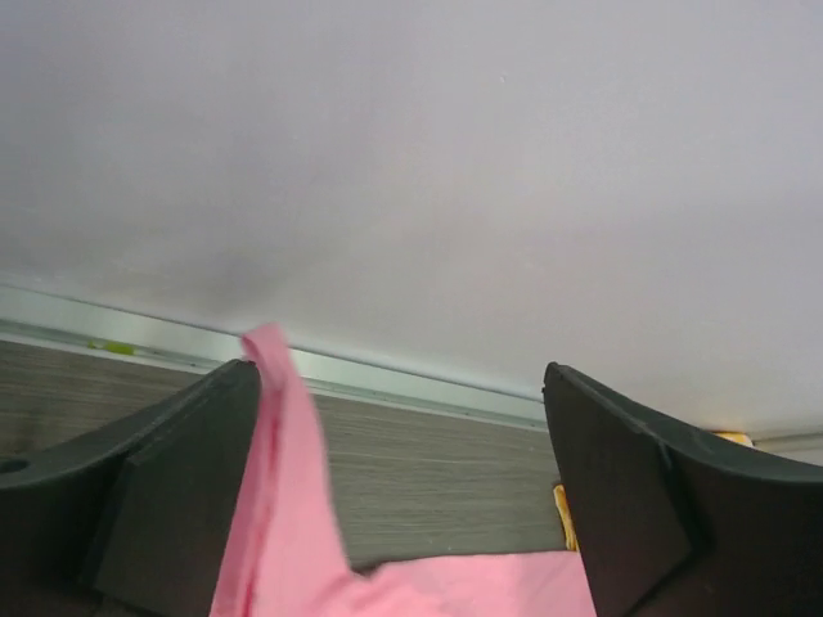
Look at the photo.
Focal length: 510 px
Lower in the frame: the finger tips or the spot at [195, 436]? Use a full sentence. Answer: The spot at [195, 436] is lower in the frame.
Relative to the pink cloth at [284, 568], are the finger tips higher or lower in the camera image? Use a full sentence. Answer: In the camera image, the finger tips appear higher than the pink cloth at [284, 568].
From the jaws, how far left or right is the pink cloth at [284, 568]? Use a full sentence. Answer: For the fingers to line up with the pink cloth at [284, 568], the hand should shift 8.1 centimeters left.
